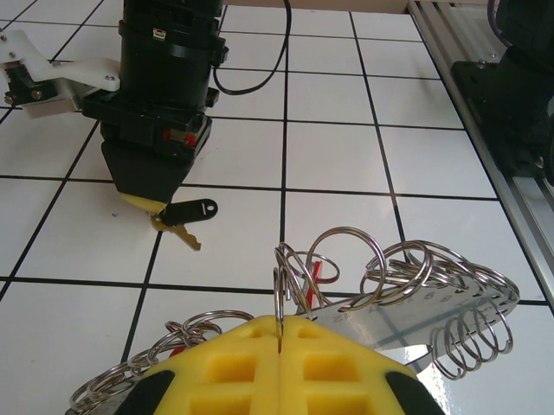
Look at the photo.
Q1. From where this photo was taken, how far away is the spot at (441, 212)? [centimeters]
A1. I'd estimate 30.4 cm.

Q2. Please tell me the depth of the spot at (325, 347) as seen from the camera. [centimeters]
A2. 7.4 cm or so.

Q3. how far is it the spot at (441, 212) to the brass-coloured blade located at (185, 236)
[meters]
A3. Around 0.223 m.

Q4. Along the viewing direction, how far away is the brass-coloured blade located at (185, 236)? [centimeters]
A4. Depth: 27.8 cm.

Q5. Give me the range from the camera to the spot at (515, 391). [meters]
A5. Looks like 0.216 m.

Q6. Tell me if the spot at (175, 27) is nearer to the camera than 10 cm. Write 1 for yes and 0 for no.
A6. 0

